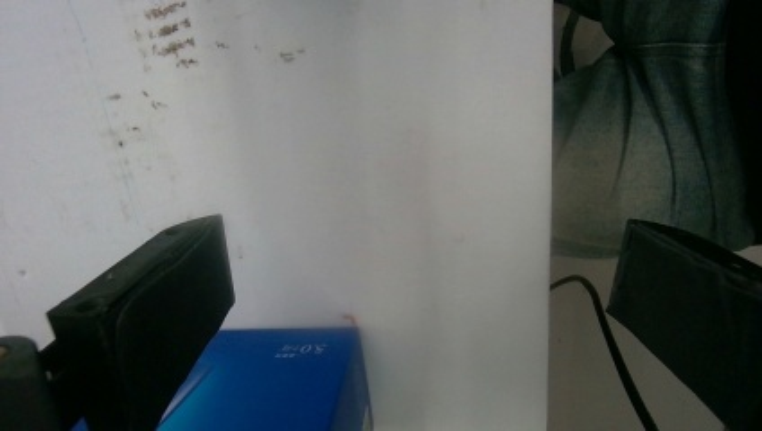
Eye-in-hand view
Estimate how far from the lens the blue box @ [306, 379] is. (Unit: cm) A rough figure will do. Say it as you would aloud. Twenty-four centimetres
